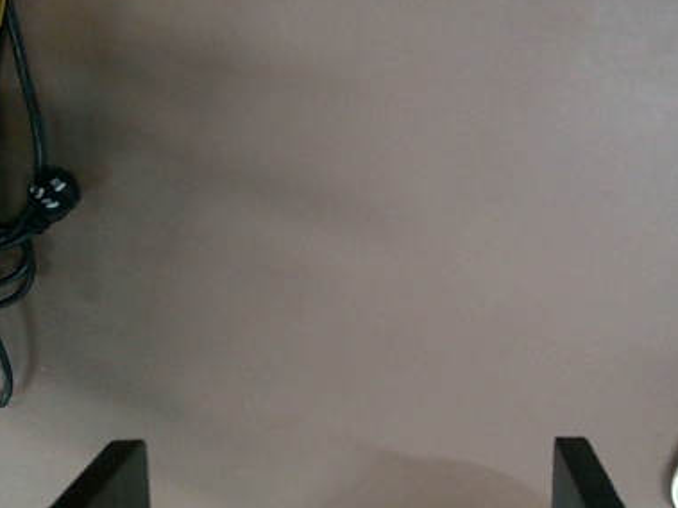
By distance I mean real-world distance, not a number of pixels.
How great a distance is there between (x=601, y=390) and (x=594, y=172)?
171 millimetres

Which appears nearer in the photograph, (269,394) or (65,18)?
(65,18)

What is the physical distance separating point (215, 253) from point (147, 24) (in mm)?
174

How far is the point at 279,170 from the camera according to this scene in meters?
0.519

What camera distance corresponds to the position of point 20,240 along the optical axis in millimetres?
554

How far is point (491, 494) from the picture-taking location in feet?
1.840

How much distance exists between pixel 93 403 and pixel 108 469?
50.6 centimetres

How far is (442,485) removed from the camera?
0.567 meters

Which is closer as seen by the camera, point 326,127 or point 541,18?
point 541,18

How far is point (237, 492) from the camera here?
0.601 metres

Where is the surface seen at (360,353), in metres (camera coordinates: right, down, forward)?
(0.018, 0.076, 0.548)

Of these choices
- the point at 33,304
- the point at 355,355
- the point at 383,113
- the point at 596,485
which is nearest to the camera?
the point at 596,485

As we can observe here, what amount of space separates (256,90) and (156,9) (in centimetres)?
9.0

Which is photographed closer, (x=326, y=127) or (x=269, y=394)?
(x=326, y=127)

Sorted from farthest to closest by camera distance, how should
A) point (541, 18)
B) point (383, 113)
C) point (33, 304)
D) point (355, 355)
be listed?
point (33, 304) → point (355, 355) → point (383, 113) → point (541, 18)

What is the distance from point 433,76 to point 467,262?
0.139m

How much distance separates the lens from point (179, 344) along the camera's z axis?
57.4cm

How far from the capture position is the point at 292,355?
55.9cm

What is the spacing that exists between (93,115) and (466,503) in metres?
0.417

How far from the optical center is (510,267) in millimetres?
507

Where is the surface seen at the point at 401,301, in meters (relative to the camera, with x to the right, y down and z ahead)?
(0.049, 0.036, 0.530)

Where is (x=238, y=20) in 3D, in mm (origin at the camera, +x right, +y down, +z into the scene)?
(-70, -166, 495)

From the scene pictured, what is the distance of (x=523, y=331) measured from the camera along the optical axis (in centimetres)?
51.9
